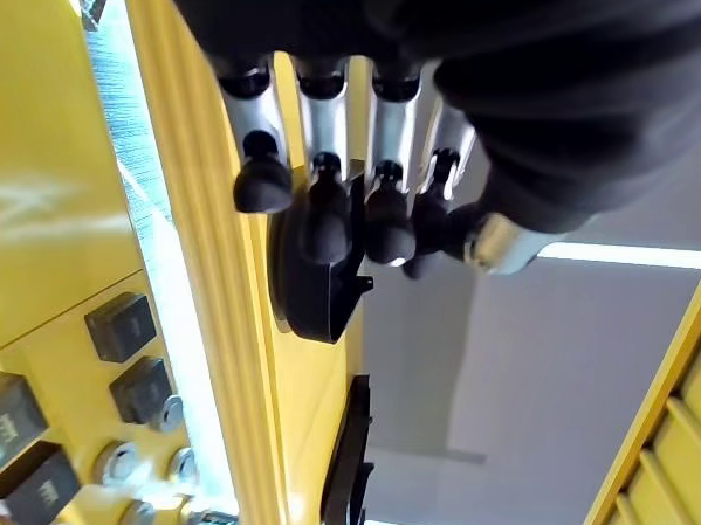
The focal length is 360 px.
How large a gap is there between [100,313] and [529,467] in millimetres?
1270

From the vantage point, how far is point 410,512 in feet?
4.460

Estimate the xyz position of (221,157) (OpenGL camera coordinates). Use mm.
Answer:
(-75, 61, -218)

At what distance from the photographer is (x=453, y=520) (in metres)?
1.308

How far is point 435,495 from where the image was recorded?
50.91 inches

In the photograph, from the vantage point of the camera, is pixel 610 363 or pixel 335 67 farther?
pixel 610 363

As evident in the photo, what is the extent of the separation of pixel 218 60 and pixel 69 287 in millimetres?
749

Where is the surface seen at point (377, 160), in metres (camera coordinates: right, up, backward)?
(0.009, 0.034, -0.124)

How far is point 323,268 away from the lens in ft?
0.738

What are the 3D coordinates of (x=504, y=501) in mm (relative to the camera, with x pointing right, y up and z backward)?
(529, -820, -1210)

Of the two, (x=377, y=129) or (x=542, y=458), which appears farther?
(x=542, y=458)

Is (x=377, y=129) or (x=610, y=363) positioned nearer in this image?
(x=377, y=129)

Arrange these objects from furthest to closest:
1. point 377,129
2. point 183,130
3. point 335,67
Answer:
point 183,130 > point 377,129 > point 335,67

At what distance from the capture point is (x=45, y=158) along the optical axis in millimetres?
614

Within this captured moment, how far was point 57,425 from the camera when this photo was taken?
64.5 centimetres

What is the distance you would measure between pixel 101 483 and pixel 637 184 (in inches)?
38.71

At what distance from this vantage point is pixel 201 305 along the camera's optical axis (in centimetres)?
25.9

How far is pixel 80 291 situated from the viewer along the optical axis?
68.3 centimetres

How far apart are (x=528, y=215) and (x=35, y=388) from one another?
80.0 cm

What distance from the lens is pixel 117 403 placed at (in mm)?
761

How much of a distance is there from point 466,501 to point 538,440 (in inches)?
15.07

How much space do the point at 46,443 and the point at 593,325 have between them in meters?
1.196

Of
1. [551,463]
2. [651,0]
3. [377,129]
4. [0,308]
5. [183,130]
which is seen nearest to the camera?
[651,0]
